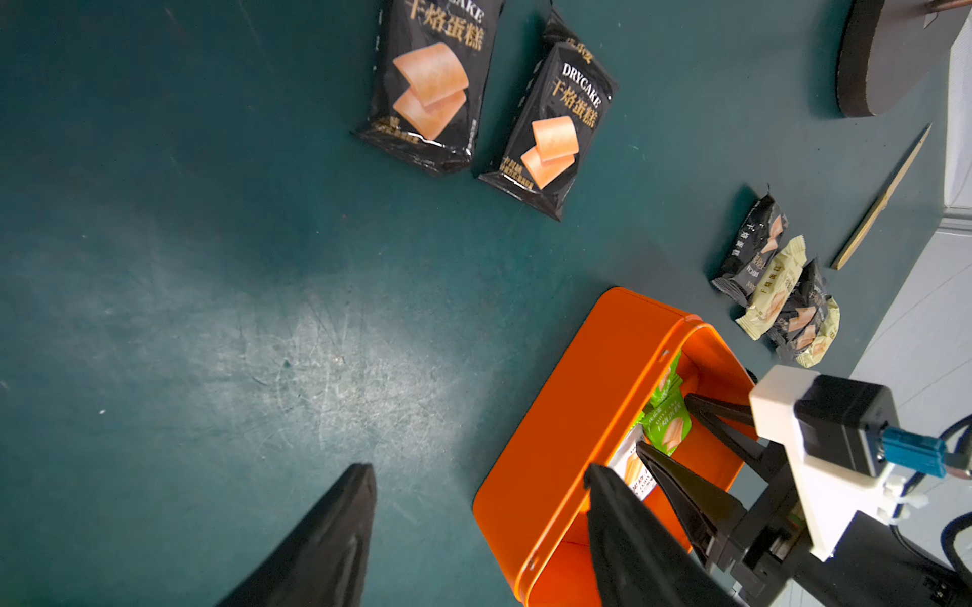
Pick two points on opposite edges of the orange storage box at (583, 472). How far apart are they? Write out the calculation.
True span ~ 16.9 cm
Opposite edges: (506, 577), (699, 317)
Span in pixels = sqrt((699 - 506)**2 + (577 - 317)**2) = 324 px
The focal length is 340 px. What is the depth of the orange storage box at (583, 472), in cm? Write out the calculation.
Distance from the camera = focal length * true span / span in pixels = 340 * 16.9 / 324 = 17.7 cm
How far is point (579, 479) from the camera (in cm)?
18.2
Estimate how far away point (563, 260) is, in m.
0.200
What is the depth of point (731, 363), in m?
0.241
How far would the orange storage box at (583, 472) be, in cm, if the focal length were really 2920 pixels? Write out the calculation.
Distance from the camera = focal length * true span / span in pixels = 2920 * 16.9 / 324 = 152.3 cm
